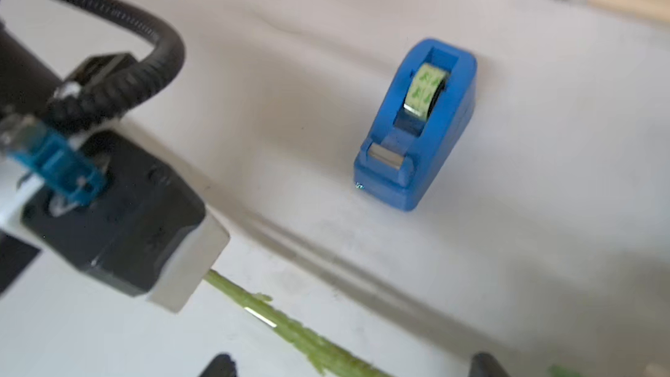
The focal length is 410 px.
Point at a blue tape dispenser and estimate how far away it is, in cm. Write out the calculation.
Position in the image: (424, 114)
Edge pixels: (380, 200), (456, 48)
Apparent size = √((456 - 380)² + (200 - 48)²) = 170 px
True size ≈ 12.1 cm
Depth = focal length × true size / apparent size = 410 × 12.1 / 170 = 29.2 cm
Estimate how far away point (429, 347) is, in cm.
25.6
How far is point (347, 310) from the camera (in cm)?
27.1
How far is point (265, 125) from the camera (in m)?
0.354
